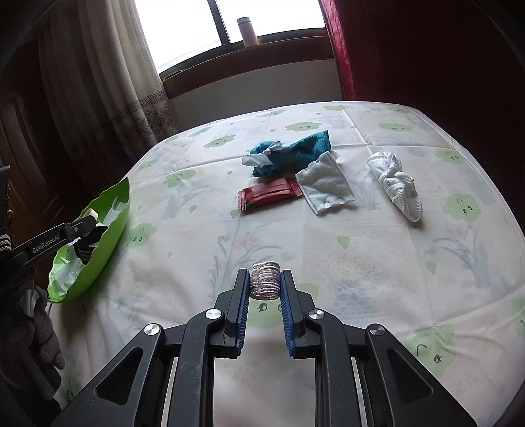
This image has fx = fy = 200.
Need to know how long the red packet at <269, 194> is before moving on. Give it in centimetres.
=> About 7.0 centimetres
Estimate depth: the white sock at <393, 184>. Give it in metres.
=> About 0.165 metres
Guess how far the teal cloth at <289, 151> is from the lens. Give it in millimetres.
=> About 226 millimetres
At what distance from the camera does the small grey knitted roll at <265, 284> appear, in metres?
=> About 0.113 metres
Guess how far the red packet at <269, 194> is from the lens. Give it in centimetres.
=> About 21.3 centimetres
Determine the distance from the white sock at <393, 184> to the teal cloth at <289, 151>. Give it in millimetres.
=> About 123 millimetres
